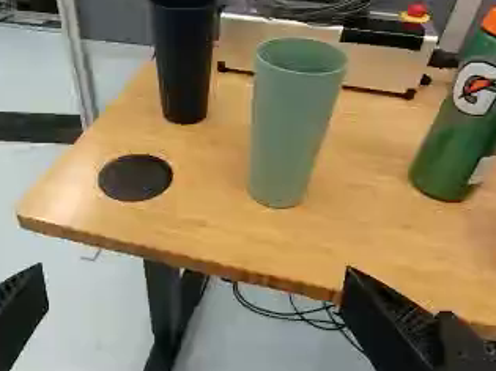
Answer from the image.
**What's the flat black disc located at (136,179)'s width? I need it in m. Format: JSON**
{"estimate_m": 0.092}

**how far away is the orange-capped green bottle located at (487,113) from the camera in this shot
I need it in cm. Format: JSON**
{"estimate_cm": 36.7}

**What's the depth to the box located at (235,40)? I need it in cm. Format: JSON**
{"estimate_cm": 66.6}

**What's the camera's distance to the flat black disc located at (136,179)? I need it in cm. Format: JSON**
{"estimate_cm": 46.7}

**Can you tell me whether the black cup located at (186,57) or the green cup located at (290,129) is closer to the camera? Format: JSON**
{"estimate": "green cup"}

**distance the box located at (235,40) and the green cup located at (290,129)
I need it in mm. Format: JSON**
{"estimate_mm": 374}

